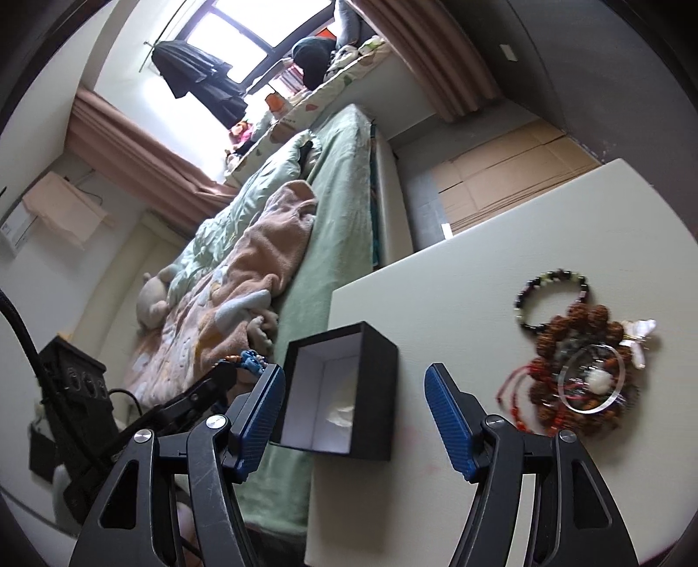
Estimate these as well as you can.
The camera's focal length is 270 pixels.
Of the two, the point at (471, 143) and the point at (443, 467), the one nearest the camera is the point at (443, 467).
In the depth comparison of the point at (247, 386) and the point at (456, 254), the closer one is the point at (456, 254).
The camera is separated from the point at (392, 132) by 146.3 cm.
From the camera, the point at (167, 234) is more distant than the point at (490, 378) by 179.2 cm.
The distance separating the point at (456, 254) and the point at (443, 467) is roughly 21.2 cm.
